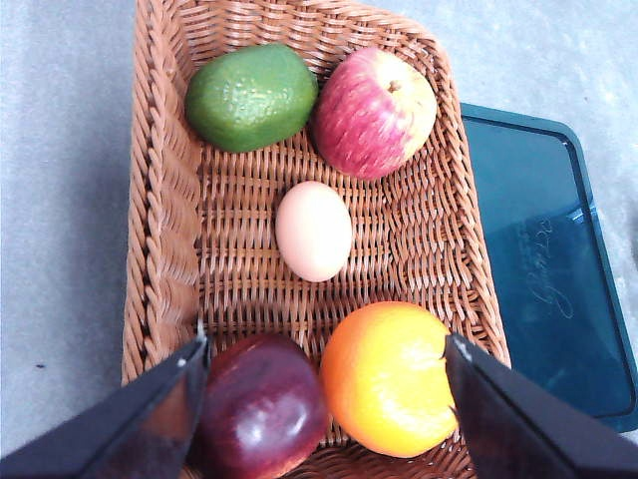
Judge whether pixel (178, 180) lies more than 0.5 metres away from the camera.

no

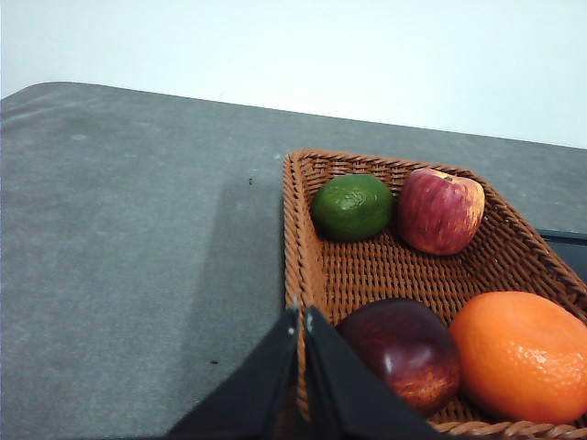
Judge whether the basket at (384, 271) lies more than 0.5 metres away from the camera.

no

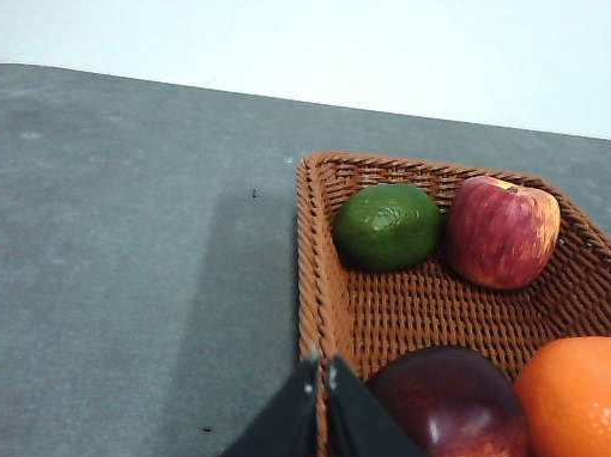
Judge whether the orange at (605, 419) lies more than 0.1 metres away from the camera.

yes

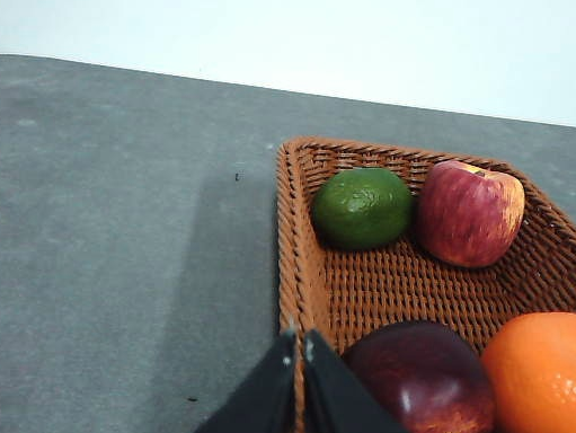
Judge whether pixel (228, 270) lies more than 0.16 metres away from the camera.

yes

